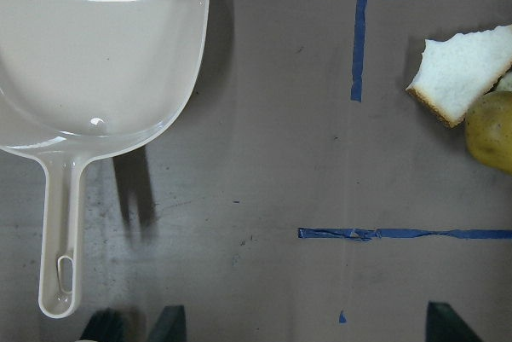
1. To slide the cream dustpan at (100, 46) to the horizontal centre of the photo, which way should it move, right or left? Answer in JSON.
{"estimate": "right"}
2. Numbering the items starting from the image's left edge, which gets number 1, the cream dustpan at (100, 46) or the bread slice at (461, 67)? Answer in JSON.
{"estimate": "the cream dustpan"}
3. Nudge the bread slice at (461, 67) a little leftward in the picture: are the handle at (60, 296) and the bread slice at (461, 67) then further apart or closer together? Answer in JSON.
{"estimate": "closer together"}
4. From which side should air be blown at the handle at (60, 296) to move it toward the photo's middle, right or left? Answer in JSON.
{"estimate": "left"}
